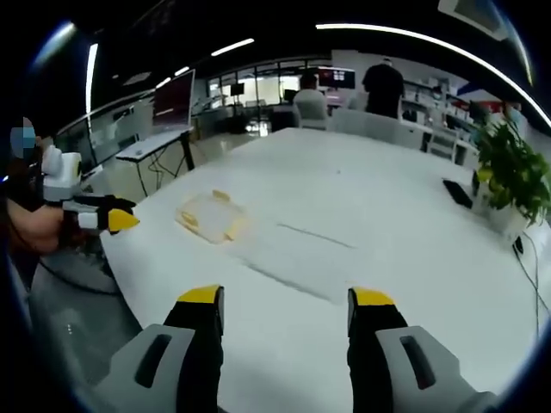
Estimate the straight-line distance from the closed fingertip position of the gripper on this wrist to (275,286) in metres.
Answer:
0.125

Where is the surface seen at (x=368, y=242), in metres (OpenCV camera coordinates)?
(0.152, 0.058, 0.295)

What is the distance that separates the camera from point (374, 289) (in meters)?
0.219

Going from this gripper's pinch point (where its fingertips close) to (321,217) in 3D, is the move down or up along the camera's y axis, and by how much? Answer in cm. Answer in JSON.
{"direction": "up", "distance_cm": 3.9}

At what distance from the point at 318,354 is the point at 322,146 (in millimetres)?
761

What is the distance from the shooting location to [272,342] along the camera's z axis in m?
0.171

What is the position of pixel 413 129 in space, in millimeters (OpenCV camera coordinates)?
(1893, -1160, 1964)

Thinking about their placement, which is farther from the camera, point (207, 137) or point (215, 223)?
point (207, 137)

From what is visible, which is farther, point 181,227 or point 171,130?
point 171,130

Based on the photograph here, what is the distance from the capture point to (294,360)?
0.152 meters

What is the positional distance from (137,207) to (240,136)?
14.190 ft

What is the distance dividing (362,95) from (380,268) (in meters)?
3.392

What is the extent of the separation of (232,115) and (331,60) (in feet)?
10.825

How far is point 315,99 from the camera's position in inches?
78.50

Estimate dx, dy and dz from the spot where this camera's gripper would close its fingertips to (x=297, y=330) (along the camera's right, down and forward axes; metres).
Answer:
(0.006, 0.091, 0.056)

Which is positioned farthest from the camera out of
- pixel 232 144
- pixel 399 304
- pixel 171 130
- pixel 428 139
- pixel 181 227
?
pixel 232 144

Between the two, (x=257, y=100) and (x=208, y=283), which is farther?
(x=257, y=100)

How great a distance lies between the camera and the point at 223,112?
440.9cm

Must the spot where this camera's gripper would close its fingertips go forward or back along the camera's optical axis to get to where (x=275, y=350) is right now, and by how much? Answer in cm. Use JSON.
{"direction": "forward", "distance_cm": 3.6}

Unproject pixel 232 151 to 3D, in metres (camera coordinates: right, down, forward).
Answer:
(-0.227, -0.255, 0.759)

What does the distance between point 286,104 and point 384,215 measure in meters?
4.837

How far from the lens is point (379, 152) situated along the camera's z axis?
2.313 feet

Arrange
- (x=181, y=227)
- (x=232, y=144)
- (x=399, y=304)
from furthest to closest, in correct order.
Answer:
(x=232, y=144), (x=181, y=227), (x=399, y=304)

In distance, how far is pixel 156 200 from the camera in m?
0.456

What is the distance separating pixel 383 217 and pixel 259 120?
496.4 centimetres

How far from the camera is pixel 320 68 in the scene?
8.031ft

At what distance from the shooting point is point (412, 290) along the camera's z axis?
0.668 ft
